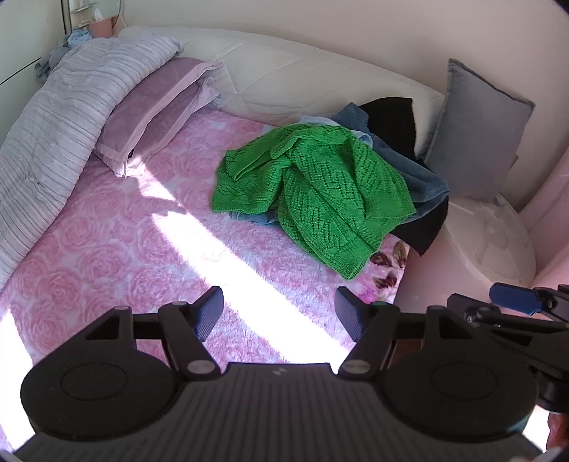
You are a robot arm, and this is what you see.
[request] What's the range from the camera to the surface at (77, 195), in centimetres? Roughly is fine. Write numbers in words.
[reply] fifty-seven centimetres
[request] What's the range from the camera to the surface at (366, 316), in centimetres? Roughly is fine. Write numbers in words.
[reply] ten centimetres
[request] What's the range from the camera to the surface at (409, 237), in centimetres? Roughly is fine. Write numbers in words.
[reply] fifty-eight centimetres
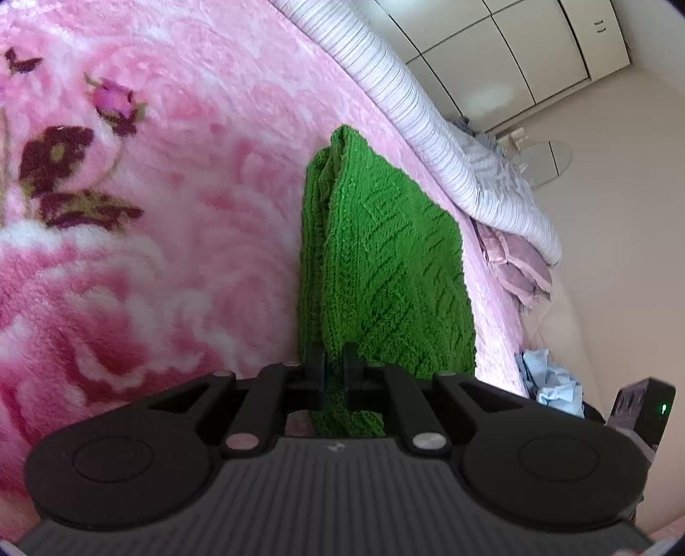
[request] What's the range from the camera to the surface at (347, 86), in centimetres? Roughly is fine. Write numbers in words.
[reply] fifty-six centimetres
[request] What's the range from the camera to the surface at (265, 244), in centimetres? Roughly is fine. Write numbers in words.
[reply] eighteen centimetres
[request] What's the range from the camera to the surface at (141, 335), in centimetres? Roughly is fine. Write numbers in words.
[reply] ten centimetres
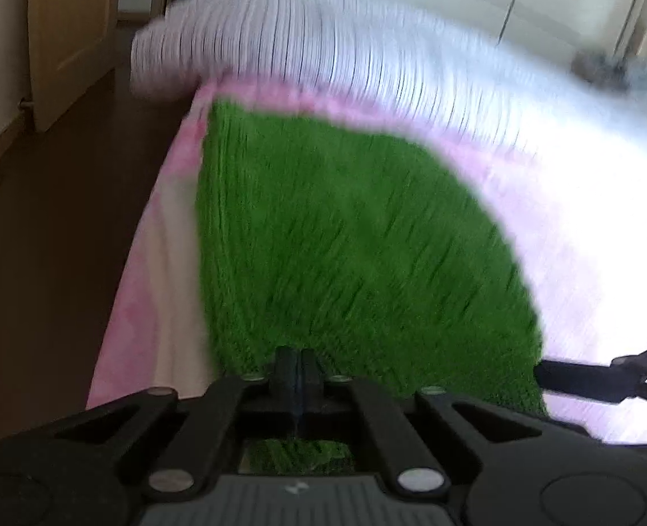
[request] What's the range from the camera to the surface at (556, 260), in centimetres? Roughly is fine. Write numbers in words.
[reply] forty-four centimetres
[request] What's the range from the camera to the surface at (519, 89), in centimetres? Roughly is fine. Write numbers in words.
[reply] sixty-four centimetres
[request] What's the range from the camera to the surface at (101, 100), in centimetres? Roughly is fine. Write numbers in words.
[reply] one hundred thirty centimetres
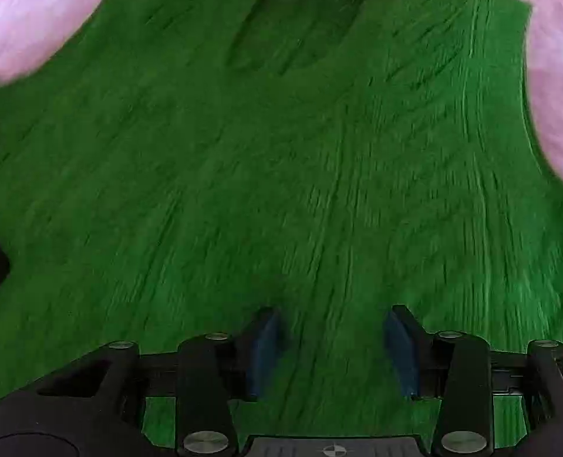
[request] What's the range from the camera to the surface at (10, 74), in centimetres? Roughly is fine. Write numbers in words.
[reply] twenty-one centimetres
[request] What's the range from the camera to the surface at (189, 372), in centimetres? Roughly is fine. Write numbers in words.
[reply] eight centimetres
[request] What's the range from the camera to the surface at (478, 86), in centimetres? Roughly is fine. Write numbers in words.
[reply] seventeen centimetres
